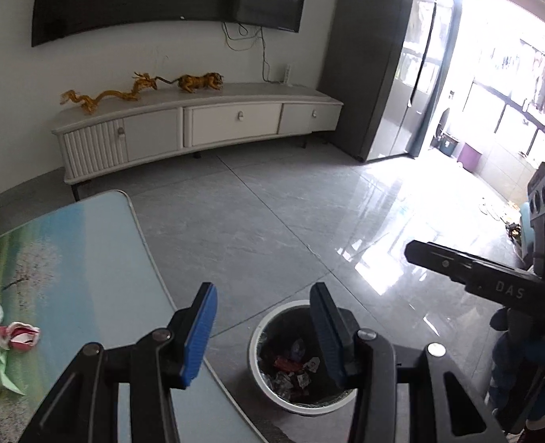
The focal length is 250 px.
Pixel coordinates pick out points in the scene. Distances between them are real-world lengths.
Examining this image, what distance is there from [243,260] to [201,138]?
2.329 feet

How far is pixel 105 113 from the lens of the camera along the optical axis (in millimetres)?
805

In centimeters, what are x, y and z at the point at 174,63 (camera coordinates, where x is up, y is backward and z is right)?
(87.3, -106.8, -53.2)

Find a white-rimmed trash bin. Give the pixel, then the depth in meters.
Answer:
(257,347), 0.425 meters

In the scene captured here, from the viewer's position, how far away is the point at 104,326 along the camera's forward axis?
208 mm

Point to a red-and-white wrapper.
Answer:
[19, 333]

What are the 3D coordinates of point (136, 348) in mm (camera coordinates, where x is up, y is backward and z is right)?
(-43, -65, -45)

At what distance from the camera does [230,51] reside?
1.22m

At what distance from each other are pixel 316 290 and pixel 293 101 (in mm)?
1504

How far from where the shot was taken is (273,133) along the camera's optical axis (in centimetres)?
148.0

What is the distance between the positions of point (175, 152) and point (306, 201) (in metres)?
0.73

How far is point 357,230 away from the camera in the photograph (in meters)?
1.16

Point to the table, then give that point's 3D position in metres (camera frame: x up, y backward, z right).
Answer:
(80, 257), at (-0.050, -0.260, -0.265)

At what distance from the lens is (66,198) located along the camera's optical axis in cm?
93.5

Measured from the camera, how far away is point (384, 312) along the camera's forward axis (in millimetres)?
830

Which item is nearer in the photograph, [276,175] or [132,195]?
[132,195]

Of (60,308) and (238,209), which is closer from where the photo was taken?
(60,308)

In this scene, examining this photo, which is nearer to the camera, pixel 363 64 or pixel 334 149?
pixel 363 64

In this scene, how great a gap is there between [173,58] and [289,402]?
1.54 metres

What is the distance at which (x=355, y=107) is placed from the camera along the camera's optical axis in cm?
161.8

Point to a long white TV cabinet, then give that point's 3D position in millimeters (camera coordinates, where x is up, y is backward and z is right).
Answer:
(195, 130), at (468, -1154, -390)
